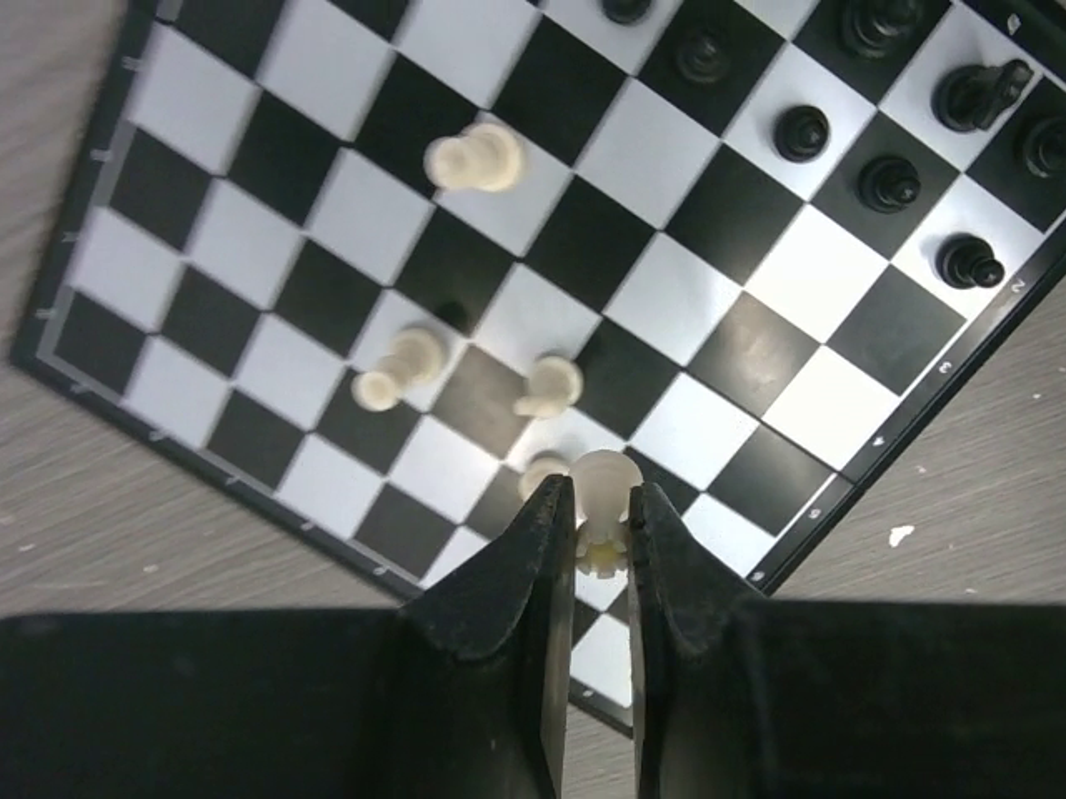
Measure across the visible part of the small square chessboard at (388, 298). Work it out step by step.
Physical span ≈ 33.7 cm
Opposite edges: (29, 298), (1040, 298)
Span in pixels = 1040 - 29 = 1011 px
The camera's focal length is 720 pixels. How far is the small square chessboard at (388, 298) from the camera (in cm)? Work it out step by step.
Depth = focal length · physical span / span in pixels = 720 · 33.7 / 1011 = 24.0 cm
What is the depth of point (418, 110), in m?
0.215
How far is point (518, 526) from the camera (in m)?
0.108
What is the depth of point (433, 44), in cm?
20.9
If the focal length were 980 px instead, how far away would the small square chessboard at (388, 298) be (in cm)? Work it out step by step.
Depth = focal length · physical span / span in pixels = 980 · 33.7 / 1011 = 32.7 cm
